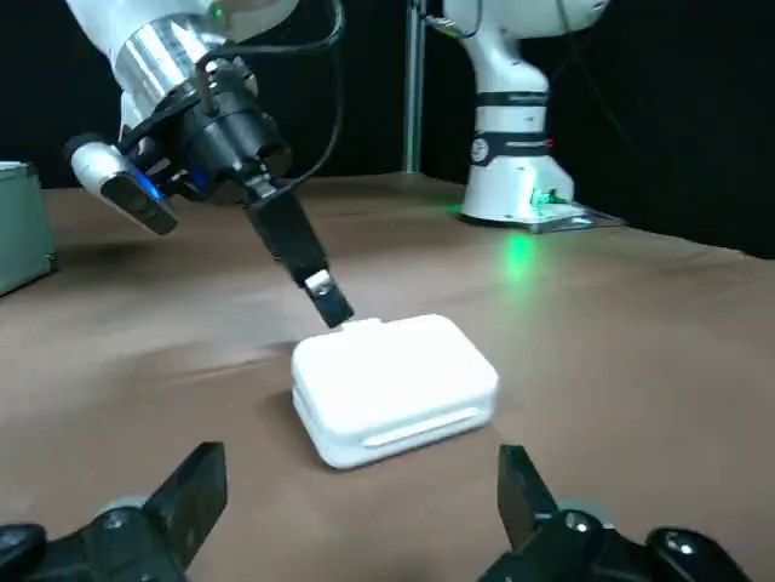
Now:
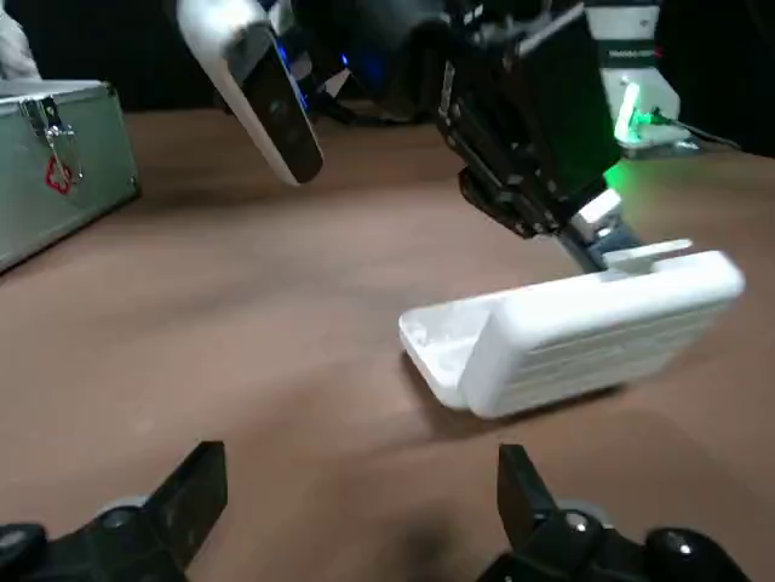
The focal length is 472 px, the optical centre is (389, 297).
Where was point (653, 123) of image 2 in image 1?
[550, 202]
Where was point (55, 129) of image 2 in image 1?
out of view
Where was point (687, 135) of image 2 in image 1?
[581, 212]
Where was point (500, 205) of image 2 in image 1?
moved
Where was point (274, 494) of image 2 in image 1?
hidden
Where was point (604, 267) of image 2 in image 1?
moved
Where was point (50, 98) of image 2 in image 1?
out of view
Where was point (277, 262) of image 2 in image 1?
[189, 332]
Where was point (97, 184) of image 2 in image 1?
[9, 260]
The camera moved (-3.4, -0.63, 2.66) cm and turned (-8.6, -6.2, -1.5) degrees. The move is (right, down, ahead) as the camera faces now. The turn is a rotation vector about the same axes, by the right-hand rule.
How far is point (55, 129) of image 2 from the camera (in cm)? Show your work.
Match in image 1: out of view, so can't triangulate
Depth ≈ 40.0 cm
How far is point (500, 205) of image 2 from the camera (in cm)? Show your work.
Match in image 1: it moved, so can't triangulate
Depth ≈ 22.3 cm
